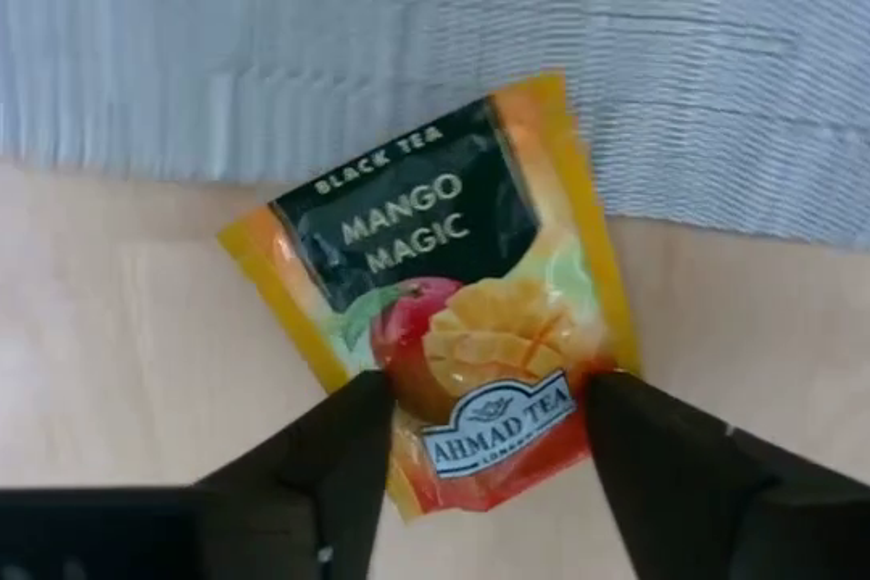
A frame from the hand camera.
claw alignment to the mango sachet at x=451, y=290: 0.9 cm to the left / 2.5 cm up
